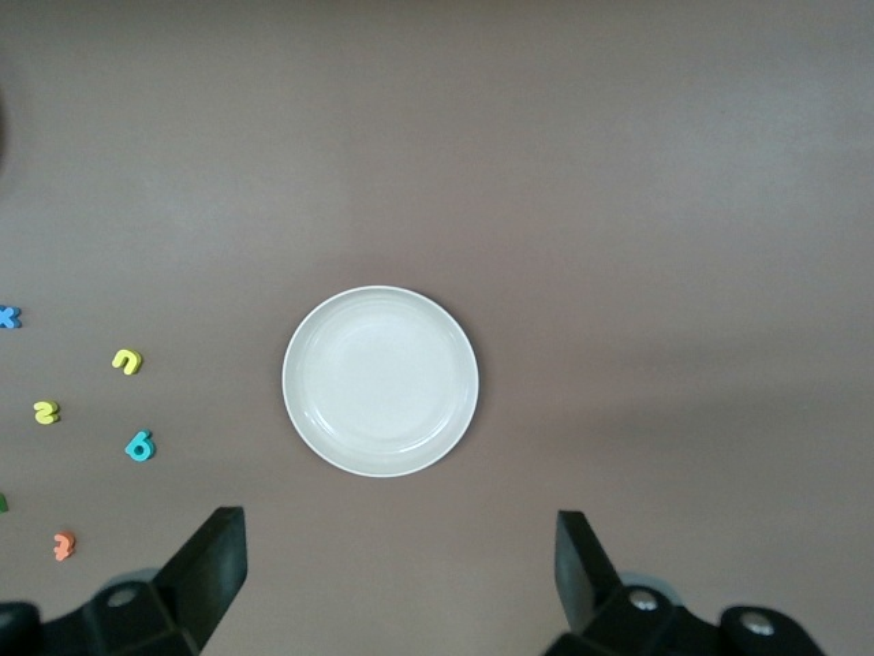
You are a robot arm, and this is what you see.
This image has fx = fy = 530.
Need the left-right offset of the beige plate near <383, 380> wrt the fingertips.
Should be 4.6 centimeters left.

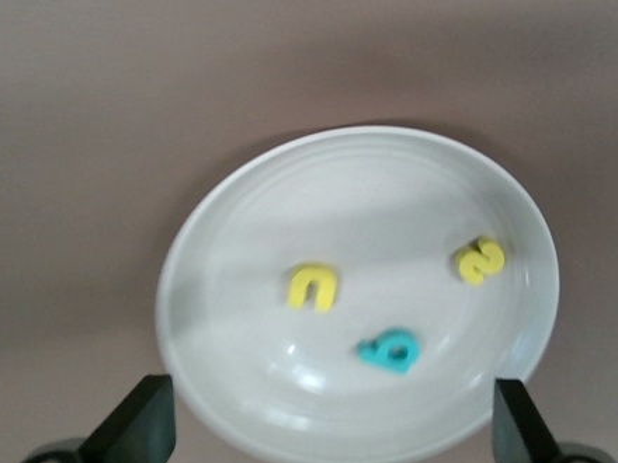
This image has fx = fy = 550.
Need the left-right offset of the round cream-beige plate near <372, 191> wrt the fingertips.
Should be 1.1 centimeters right.

